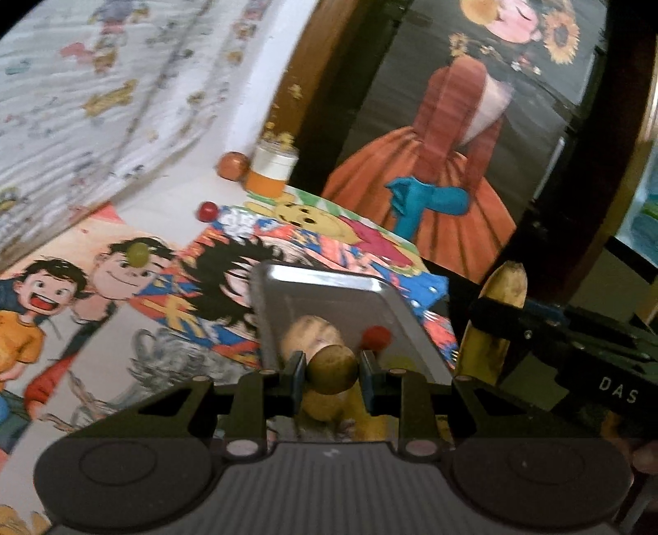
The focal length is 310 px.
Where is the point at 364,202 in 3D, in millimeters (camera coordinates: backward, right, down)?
(-880, 97, -244)

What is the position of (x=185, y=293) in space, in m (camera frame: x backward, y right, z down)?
(-0.275, -0.143, 0.008)

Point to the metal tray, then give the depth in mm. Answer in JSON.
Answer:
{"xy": [325, 284], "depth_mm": 392}

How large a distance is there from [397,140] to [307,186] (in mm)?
296

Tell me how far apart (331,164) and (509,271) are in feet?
2.49

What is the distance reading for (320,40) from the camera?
490 millimetres

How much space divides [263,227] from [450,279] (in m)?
0.74

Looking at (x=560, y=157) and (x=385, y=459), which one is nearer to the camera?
(x=385, y=459)

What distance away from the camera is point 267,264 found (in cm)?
35.8

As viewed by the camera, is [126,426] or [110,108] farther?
[110,108]

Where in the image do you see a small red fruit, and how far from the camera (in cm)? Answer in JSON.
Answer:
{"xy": [375, 336], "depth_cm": 30.9}

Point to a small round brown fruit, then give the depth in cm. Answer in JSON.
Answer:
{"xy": [331, 368], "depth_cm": 13.3}

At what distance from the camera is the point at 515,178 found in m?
0.78

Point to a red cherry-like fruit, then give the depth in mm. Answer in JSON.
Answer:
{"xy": [207, 211], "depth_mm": 399}

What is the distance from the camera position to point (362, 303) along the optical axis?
0.39 metres

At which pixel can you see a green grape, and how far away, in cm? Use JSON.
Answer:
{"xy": [137, 254], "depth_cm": 26.8}

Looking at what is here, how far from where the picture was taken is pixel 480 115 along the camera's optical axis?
70.4 cm

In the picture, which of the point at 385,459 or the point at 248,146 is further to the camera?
the point at 248,146

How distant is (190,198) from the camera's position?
1.467ft

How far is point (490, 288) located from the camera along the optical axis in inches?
6.90

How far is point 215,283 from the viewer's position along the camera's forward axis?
0.31m

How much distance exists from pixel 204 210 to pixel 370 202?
581mm

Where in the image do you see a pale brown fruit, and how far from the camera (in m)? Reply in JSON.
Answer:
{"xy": [311, 331], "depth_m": 0.236}
